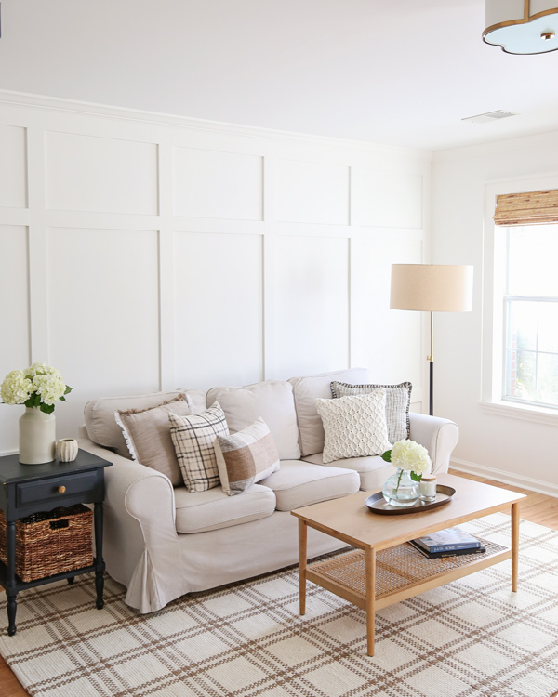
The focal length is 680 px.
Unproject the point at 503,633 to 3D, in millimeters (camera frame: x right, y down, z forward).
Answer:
(975, 1237, 2963)

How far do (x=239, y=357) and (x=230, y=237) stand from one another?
32.2 inches

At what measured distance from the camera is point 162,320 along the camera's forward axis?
4.34 meters

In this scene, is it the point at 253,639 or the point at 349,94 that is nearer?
the point at 253,639

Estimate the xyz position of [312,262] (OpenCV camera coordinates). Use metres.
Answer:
(0.24, -0.63, 5.02)

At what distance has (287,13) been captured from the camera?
265 cm

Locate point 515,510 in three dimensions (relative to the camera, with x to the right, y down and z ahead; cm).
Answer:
(115, 79, 330)

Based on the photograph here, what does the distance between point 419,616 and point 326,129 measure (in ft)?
10.4

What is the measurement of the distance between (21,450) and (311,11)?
2275 mm

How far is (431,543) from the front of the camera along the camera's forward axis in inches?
128

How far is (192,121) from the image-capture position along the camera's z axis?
4.34 meters

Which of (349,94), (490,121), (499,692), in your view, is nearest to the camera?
(499,692)

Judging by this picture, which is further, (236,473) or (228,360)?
(228,360)

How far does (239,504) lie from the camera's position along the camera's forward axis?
133 inches

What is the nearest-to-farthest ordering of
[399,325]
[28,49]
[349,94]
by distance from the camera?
[28,49] → [349,94] → [399,325]

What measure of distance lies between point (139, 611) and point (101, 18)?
8.38 feet

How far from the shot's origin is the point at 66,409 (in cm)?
403

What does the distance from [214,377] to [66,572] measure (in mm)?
1777

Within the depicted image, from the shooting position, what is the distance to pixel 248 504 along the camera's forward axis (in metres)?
3.41

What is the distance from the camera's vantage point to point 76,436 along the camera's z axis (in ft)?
13.4

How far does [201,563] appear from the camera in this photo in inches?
129

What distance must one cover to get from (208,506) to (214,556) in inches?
9.9
